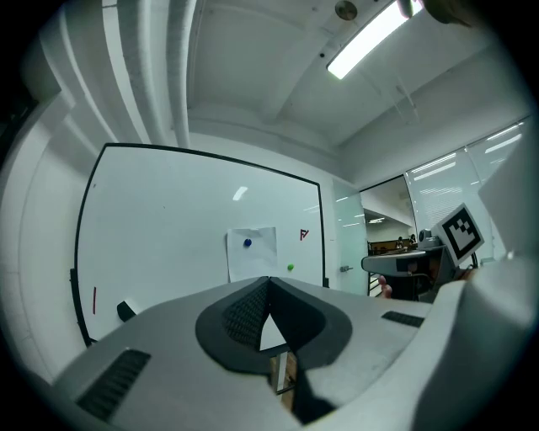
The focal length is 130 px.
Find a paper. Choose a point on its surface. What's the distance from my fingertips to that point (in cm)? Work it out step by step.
Where the fingertips would meet: at (278, 274), depth ~ 11.0 cm
Paper: at (251, 255), depth ~ 50.1 cm
Forward = object depth - fingertip depth = 50.1 - 11.0 = 39.1 cm
Right of the fingertips ~ -8.3 cm
Down from the fingertips ~ 10.9 cm
Straight-line distance = sqrt(forward**2 + right**2 + down**2) = sqrt(39.1**2 + (-8.3)**2 + 10.9**2) = 41.4 cm
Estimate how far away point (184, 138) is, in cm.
69.5
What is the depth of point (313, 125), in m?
2.089
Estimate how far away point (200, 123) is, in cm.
132.8
